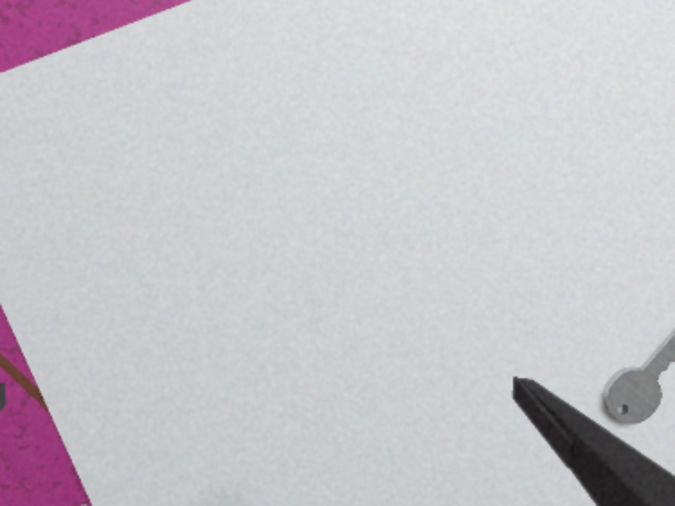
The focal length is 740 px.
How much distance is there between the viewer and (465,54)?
26.0 centimetres

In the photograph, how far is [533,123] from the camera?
0.27m

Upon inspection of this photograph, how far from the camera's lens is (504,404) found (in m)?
0.29

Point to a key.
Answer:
(645, 379)

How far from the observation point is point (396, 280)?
0.27 m

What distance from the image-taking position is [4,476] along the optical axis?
26.8 centimetres

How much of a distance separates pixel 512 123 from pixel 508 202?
0.03 m

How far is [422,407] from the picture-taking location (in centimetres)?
28.6

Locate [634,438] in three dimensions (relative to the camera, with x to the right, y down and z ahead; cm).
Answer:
(11.3, 7.0, 30.1)

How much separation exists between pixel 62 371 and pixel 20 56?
0.11 m

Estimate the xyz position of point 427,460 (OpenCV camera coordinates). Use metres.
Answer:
(0.033, 0.077, 0.290)

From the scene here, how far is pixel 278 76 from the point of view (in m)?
0.25

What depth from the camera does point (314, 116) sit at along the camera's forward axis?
0.26 m

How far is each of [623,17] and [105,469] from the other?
247 millimetres
